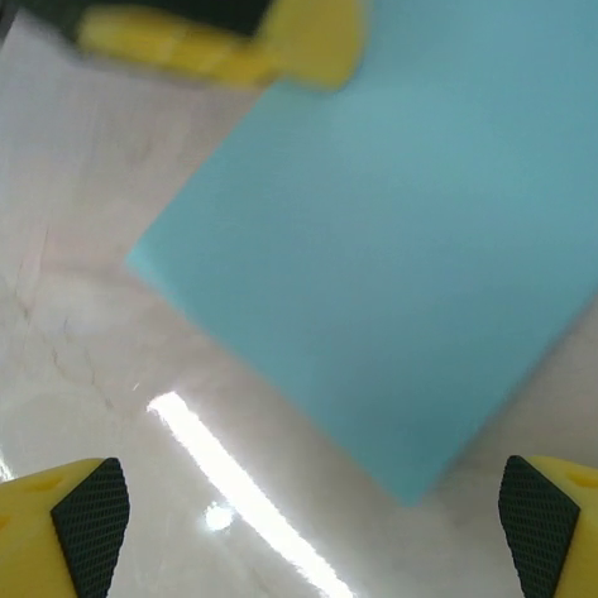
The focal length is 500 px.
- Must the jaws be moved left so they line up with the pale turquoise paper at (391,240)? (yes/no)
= no
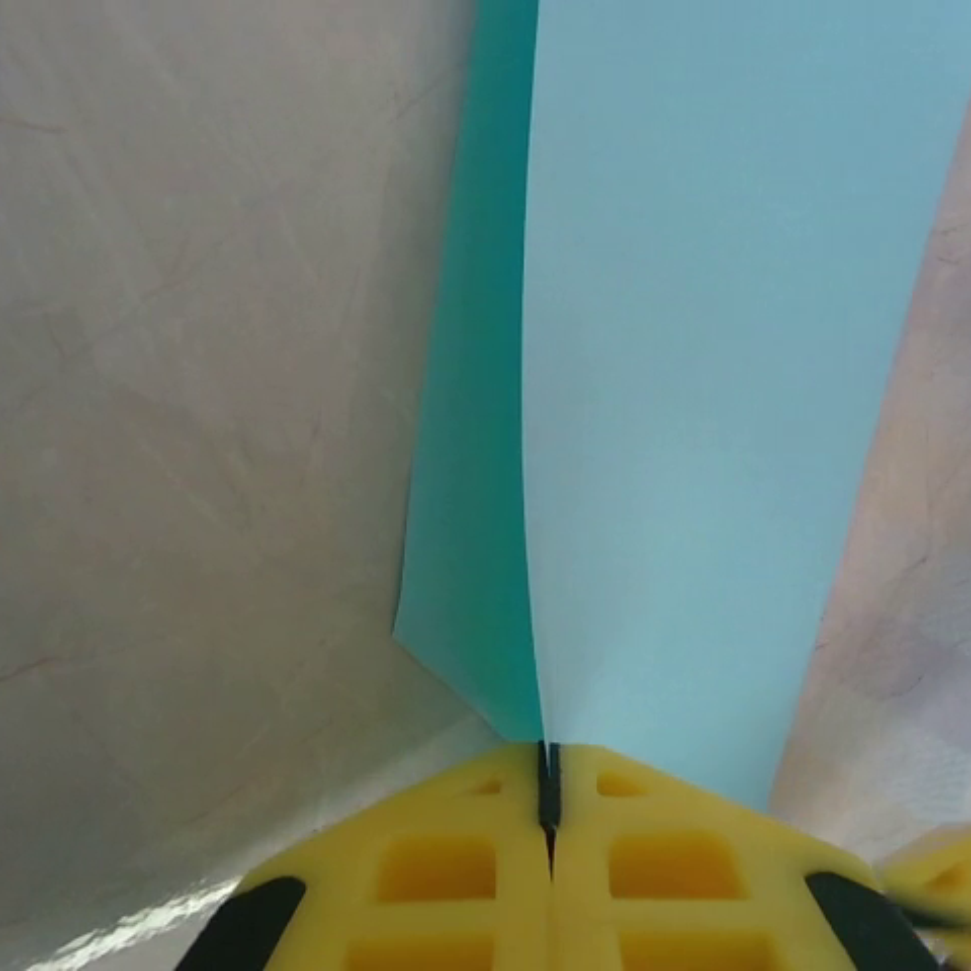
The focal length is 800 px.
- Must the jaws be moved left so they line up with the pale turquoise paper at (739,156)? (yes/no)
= no
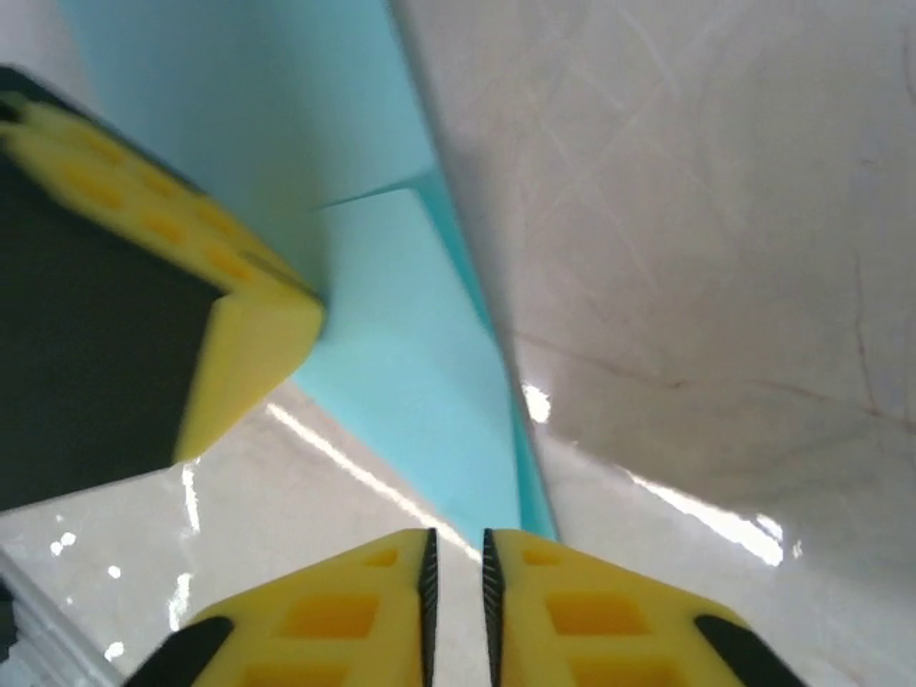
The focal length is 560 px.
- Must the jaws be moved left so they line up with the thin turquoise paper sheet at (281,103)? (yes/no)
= yes
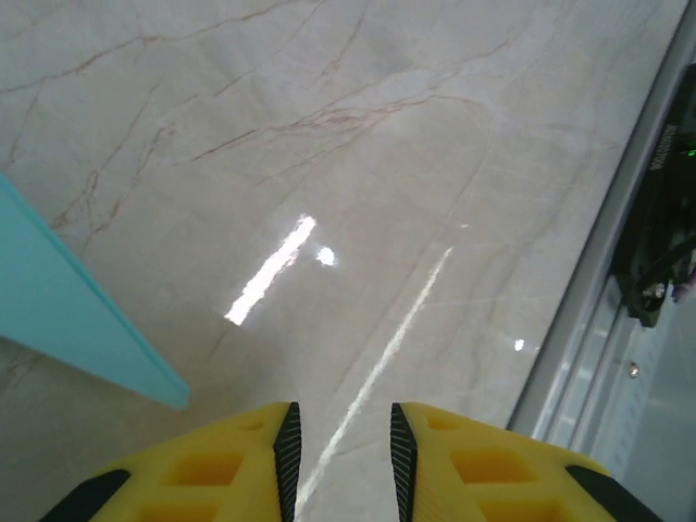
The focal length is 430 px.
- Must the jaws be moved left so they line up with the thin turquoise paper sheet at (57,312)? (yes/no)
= yes
